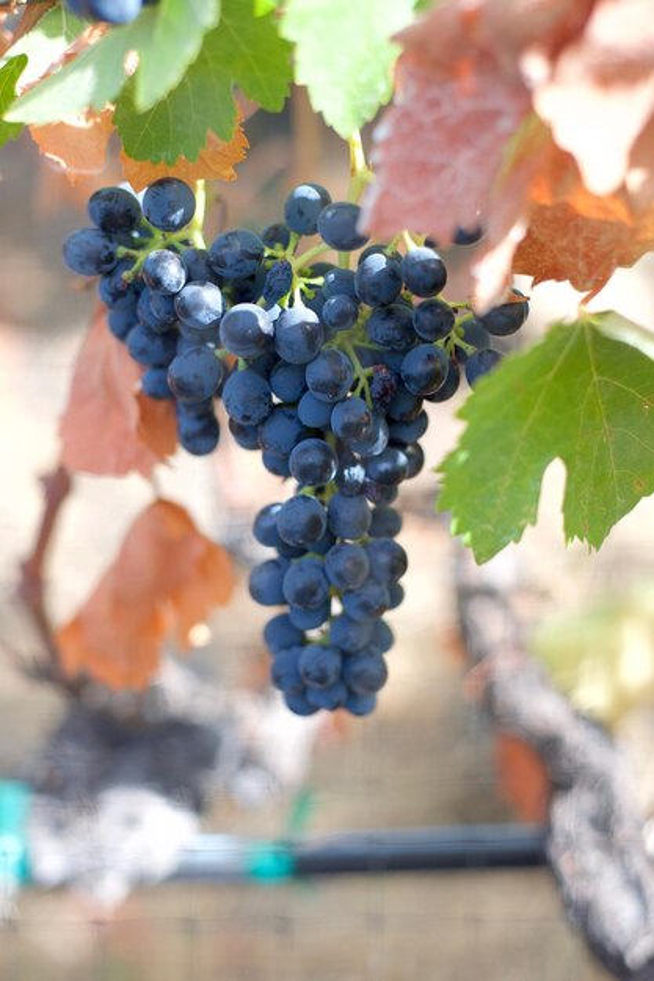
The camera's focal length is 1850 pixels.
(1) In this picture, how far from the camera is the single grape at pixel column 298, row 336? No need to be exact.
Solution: 502 mm or so.
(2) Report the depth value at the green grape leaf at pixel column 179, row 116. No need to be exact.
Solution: The green grape leaf at pixel column 179, row 116 sits about 501 mm away.
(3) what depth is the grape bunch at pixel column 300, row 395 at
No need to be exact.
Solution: It's roughly 529 mm from the lens.
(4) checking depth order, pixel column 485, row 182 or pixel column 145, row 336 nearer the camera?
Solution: It looks like pixel column 485, row 182 is nearer.
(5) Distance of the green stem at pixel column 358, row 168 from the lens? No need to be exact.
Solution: Roughly 509 mm from the viewpoint.
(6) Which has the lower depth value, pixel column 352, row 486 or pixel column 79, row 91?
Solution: Pixel column 79, row 91 is in front.
